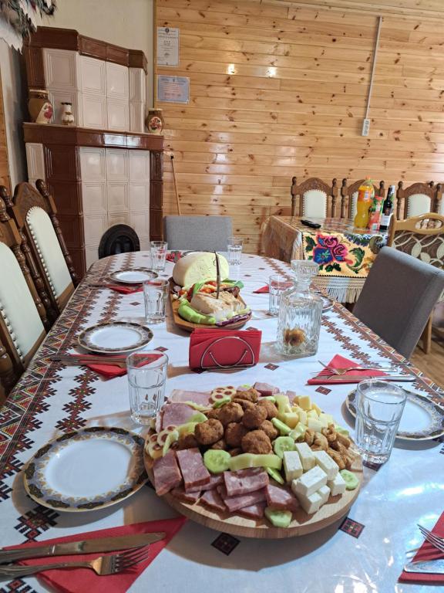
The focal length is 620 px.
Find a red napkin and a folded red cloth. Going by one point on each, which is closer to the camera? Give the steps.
Red napkin: at (342, 364), depth ≈ 140.7 cm
Folded red cloth: at (89, 575), depth ≈ 82.7 cm
Compare the depths: 82.7 < 140.7
Closer to the camera: folded red cloth
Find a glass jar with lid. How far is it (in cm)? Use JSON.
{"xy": [300, 313], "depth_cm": 146.5}
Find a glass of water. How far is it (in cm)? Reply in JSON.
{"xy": [378, 418], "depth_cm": 104.7}
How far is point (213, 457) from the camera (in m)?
0.934
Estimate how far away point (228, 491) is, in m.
0.887
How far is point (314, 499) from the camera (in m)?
0.872
